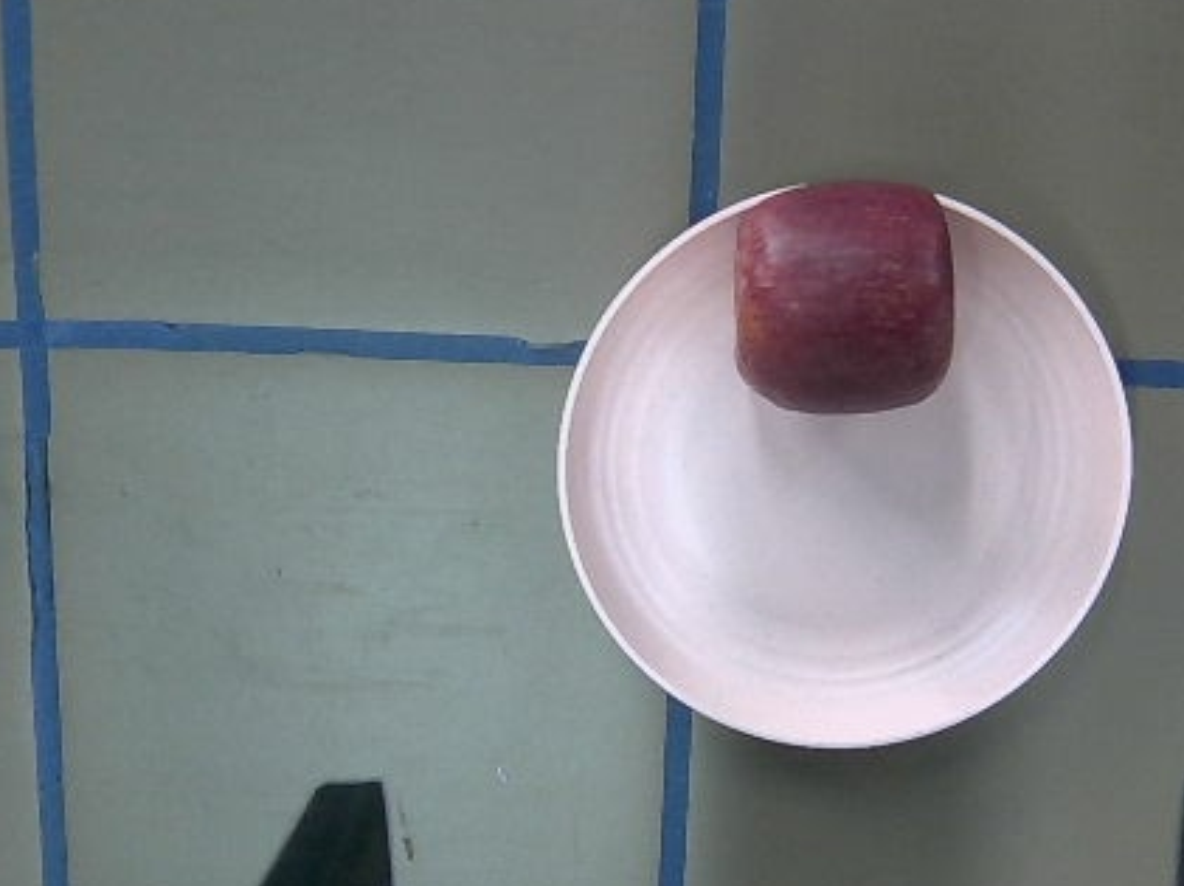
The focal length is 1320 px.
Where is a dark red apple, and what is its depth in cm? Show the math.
Position in the image: (842, 271)
Endpoints: (843, 184), (843, 412)
Apparent size = 412 - 184 = 228 px
Actual size ≈ 6.9 cm
Distance = focal length * actual size / apparent size = 1320 * 6.9 / 228 = 39.9 cm
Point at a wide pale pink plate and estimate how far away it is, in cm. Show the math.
Position in the image: (836, 580)
Endpoints: (561, 472), (1129, 472)
Apparent size = 1129 - 561 = 568 px
Actual size ≈ 19.4 cm
Distance = focal length * actual size / apparent size = 1320 * 19.4 / 568 = 45.1 cm
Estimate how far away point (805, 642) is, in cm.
47.9
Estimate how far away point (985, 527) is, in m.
0.472
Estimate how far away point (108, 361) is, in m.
0.473
